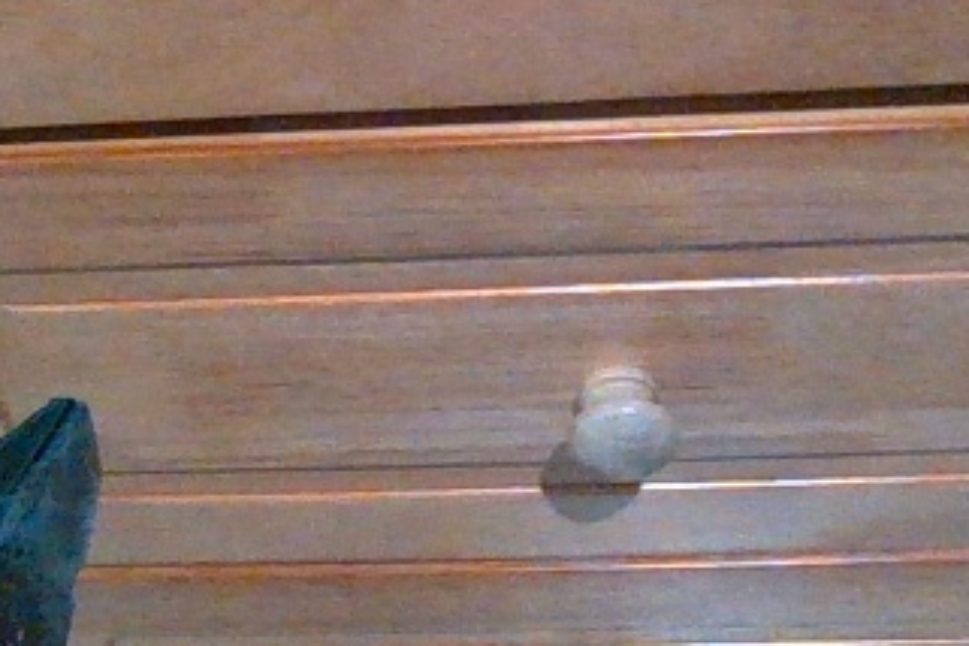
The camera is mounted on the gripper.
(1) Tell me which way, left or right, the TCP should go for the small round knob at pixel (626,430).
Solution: right
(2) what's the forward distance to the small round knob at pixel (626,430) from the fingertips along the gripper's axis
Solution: 11.7cm
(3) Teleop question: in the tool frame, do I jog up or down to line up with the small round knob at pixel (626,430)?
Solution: down
